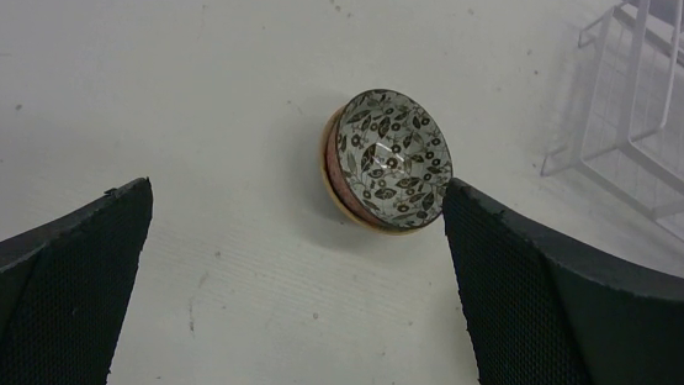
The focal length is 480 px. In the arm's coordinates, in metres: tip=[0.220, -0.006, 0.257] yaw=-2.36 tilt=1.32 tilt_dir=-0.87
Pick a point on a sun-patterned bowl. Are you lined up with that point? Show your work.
Sun-patterned bowl: at (386, 161)
Going straight down, the gripper lands at: (197, 306)
Gap right in the picture ≈ 0.152 m
Gap up in the picture ≈ 0.130 m
Picture right, in the arm's axes = (cos(yaw), sin(yaw)) = (cos(-2.36), sin(-2.36)) = (-0.710, -0.704)
Picture up, in the arm's axes = (-sin(yaw), cos(yaw)) = (0.704, -0.710)
Move = gap right × picture right + gap up × picture up = 0.152 × (-0.710, -0.704) + 0.130 × (0.704, -0.710) = (-0.016, -0.199) m
Target = tip + move = (0.220, -0.006) + (-0.016, -0.199) = (0.204, -0.205) m
Distance to move = √((-0.016)² + (-0.199)²) = 0.200 m
Lined up (within 0.02 m)? 0.200 ≥ 0.02, so no
